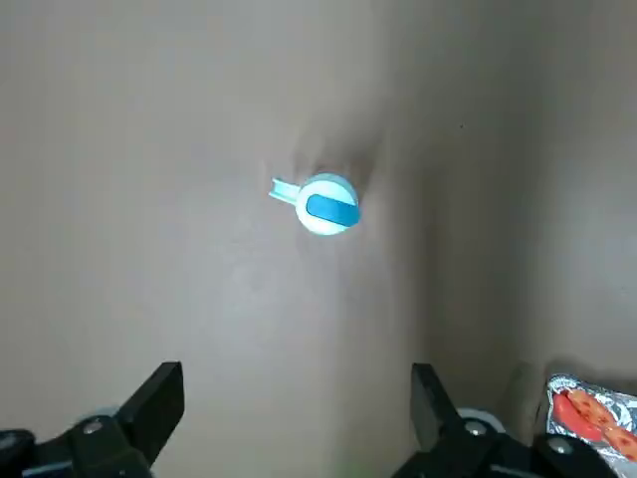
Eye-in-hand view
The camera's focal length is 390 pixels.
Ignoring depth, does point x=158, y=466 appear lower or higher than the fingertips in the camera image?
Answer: lower
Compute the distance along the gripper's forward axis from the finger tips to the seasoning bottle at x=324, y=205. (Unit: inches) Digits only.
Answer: 9.2
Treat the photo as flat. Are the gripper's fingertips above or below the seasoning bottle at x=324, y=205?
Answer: below
